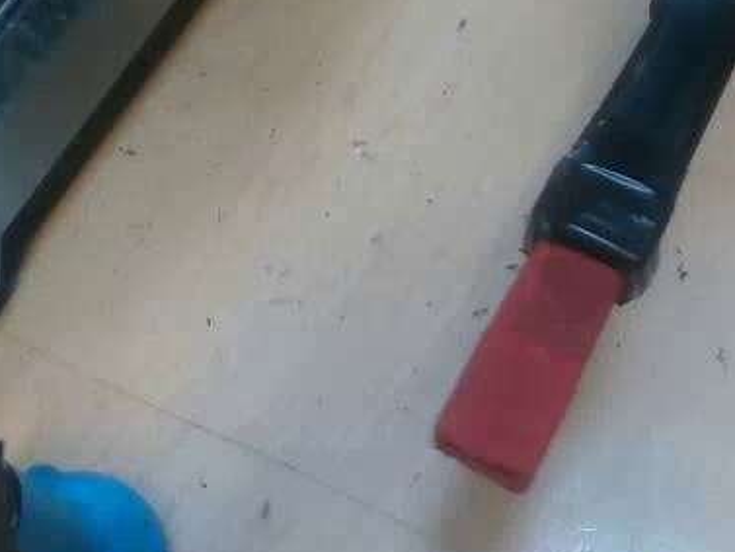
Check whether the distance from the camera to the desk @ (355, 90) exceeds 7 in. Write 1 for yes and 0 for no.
1
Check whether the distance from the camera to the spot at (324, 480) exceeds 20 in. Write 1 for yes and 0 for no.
0
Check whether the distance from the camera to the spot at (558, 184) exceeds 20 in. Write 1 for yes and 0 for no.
0
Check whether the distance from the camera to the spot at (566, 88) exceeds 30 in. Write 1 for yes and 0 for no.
0
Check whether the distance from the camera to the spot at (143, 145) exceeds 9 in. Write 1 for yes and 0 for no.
1
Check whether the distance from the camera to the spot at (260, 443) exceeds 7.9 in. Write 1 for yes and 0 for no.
1
